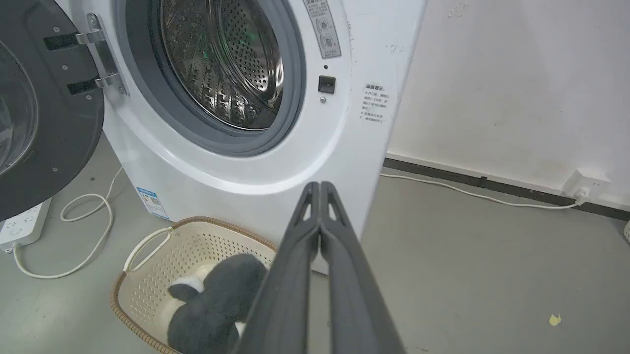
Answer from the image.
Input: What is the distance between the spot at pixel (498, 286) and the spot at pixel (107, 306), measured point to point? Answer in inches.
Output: Straight line: 40.8 inches.
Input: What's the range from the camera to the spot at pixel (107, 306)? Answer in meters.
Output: The spot at pixel (107, 306) sits about 0.583 meters away.
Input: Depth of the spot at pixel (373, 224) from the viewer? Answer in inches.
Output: 31.7 inches.
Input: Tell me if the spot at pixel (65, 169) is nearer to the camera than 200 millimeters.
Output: no
